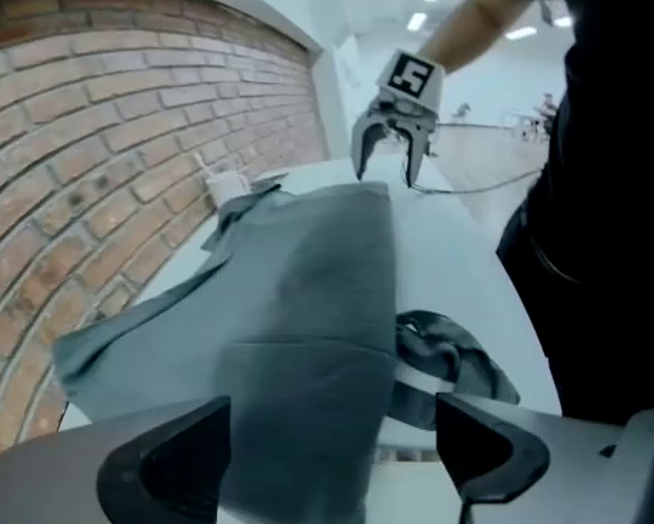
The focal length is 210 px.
> What distance separates the surface at 406,247 from the camera? [inches]
It's about 11.2 inches away.
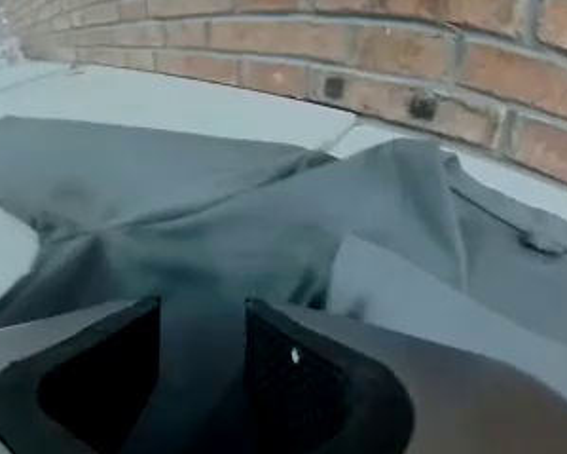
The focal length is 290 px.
> What distance separates the surface at 12,50 from the camera? [inches]
It's about 32.2 inches away.
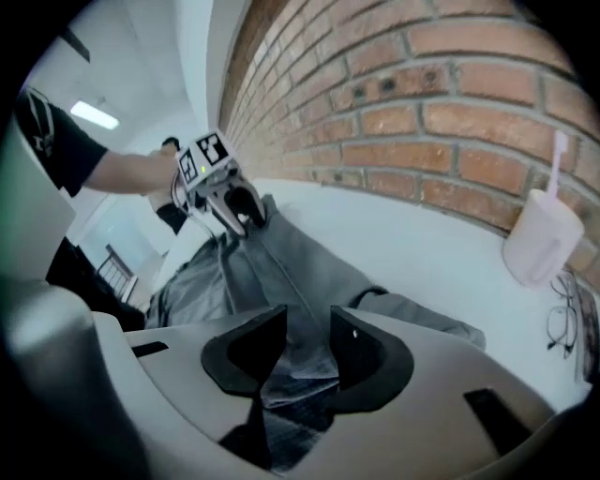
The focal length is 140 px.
> What distance separates the surface at 348,190 from the camera? [inches]
It's about 14.4 inches away.
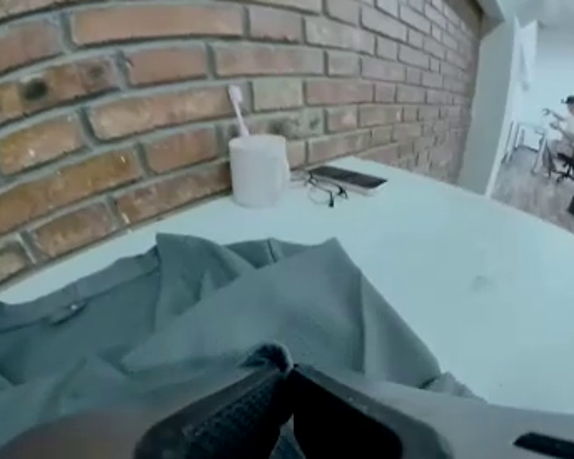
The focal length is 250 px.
> What distance separates the surface at 291,244 from the camera? [inches]
It's about 10.6 inches away.
